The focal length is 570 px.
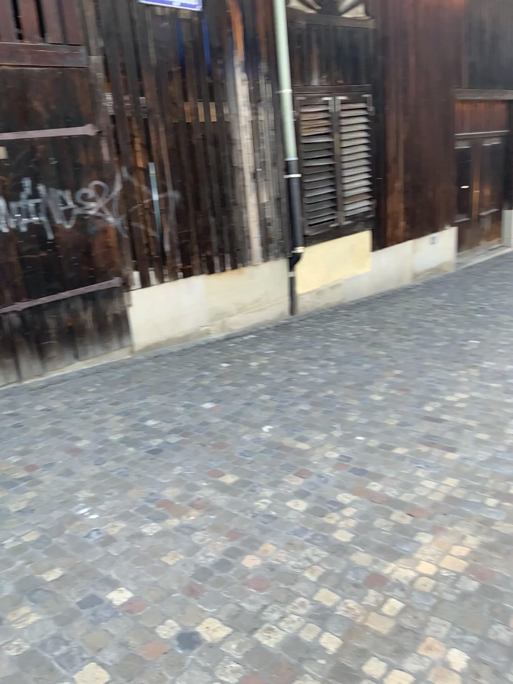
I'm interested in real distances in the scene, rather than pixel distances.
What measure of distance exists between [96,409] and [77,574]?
2.14 meters

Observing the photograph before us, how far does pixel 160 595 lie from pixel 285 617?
516mm

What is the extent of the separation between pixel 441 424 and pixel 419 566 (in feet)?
5.53

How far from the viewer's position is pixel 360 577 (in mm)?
2383

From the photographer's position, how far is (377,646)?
2010 mm

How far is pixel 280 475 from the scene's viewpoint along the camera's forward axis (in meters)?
3.30

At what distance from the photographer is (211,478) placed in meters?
3.29

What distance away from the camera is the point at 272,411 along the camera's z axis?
4316 millimetres

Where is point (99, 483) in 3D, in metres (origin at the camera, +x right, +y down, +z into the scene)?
(-0.91, 0.82, 3.26)

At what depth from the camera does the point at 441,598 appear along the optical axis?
7.36 ft

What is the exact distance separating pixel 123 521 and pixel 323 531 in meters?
1.00

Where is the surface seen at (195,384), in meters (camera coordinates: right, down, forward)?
(-0.55, 0.39, 4.97)

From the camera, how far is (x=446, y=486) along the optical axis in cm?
312

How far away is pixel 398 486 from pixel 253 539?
93 cm

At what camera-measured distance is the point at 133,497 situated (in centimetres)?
309

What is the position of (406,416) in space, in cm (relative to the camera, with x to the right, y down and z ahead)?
(109, 56, 416)

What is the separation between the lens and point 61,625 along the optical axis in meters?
2.13
